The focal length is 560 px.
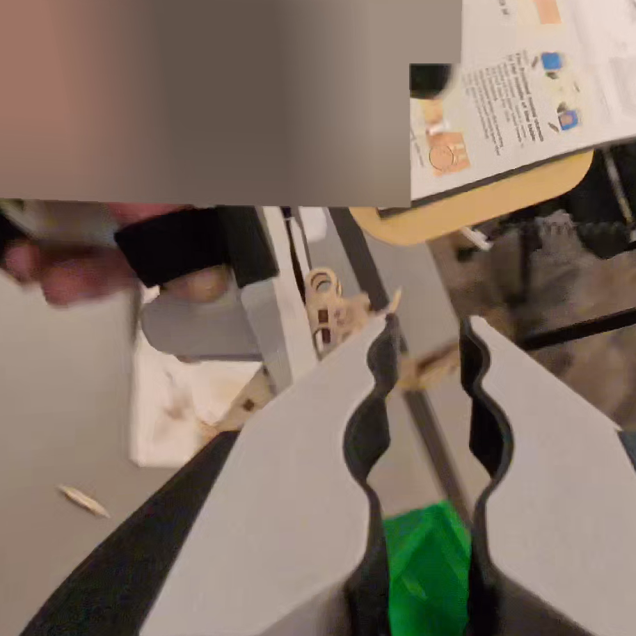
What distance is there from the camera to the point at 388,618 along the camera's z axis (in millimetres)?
578

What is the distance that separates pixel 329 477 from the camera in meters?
0.084

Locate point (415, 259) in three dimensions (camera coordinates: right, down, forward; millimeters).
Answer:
(152, -81, 816)

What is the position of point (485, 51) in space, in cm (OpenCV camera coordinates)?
(15.4, -23.2, 50.0)

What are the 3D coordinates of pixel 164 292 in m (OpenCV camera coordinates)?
(-0.052, -0.007, 0.224)

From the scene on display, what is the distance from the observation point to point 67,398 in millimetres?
465

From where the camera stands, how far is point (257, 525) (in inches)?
3.04

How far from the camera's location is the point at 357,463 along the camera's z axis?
9.1cm

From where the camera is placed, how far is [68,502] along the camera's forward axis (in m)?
0.443

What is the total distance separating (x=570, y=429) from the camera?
8.6cm

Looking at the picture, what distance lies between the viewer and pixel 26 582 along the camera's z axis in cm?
41.0

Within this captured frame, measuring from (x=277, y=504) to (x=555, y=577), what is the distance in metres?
0.039

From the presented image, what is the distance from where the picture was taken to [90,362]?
1.590 ft
